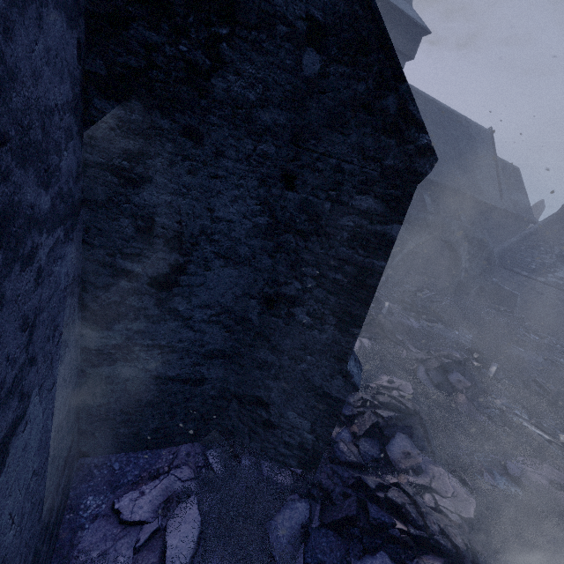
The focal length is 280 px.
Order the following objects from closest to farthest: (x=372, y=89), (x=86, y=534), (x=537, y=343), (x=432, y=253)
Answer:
(x=372, y=89) < (x=86, y=534) < (x=537, y=343) < (x=432, y=253)

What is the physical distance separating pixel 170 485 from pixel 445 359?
8.18m

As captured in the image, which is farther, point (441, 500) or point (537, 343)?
point (537, 343)

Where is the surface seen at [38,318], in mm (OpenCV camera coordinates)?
(-1657, 249, 1918)

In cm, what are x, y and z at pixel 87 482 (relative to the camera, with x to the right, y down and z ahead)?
(-259, 268, 377)

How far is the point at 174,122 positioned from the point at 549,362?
1797 cm

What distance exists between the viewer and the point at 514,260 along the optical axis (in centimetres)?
2270

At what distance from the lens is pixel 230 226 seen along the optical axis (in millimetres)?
3316

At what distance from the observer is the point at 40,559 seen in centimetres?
262

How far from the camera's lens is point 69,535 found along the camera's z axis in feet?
10.7

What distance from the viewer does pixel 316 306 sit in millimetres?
3586

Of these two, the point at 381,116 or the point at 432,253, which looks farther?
the point at 432,253

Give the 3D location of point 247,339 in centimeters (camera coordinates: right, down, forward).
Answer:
(-49, 82, 399)

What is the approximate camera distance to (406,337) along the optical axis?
10.6m

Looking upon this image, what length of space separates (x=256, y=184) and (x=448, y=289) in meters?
20.2

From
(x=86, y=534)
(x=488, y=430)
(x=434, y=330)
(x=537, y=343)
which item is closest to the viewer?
(x=86, y=534)

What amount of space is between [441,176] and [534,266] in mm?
9966

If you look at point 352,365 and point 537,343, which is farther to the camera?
point 537,343

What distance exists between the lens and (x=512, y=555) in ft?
13.8

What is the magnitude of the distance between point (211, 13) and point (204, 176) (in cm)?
135

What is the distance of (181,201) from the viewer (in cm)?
302

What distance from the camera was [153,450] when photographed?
4.39 m

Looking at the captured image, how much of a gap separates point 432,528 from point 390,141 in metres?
4.80
